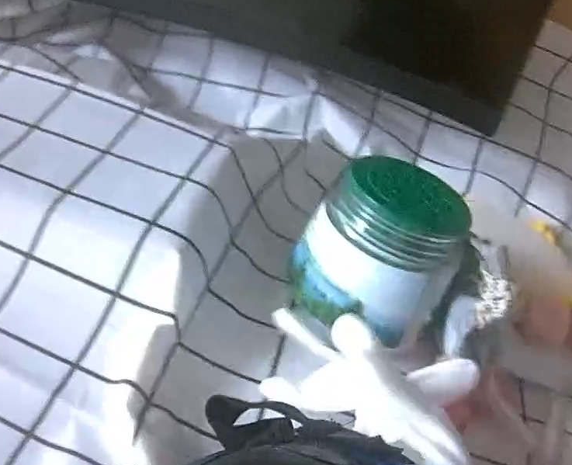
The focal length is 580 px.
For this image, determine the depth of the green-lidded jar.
about 25.6 centimeters
